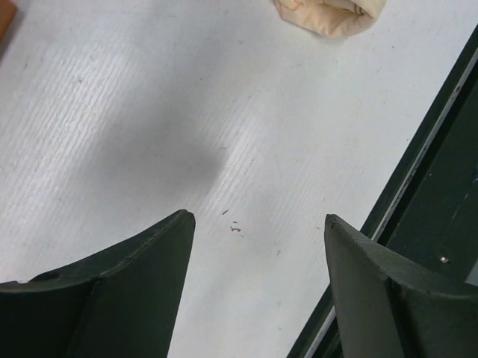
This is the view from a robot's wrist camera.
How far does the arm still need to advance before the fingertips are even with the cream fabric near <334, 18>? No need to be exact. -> 15 cm
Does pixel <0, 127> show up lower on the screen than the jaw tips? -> no
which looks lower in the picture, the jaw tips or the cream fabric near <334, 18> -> the jaw tips
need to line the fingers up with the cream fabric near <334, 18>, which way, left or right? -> right
